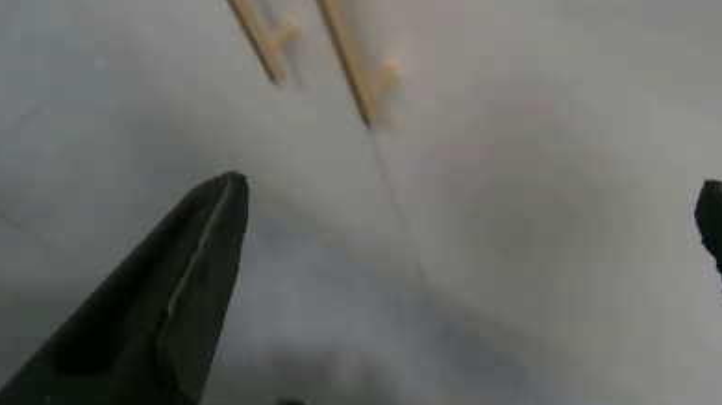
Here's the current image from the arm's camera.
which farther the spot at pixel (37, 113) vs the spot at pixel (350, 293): spot at pixel (350, 293)
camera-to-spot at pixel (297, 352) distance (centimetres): 97.3
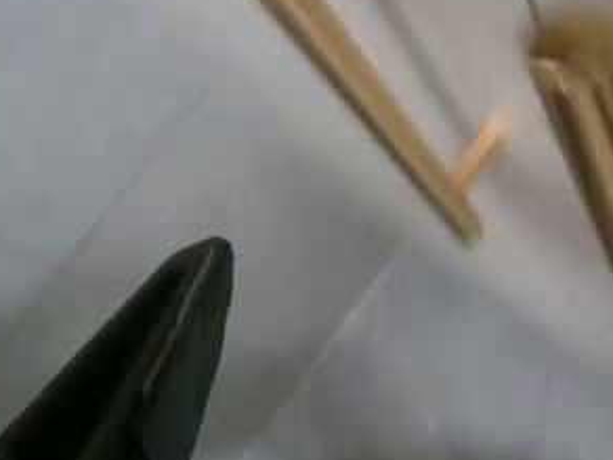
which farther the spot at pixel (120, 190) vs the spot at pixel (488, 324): spot at pixel (488, 324)
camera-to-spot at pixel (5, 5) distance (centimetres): 54.6
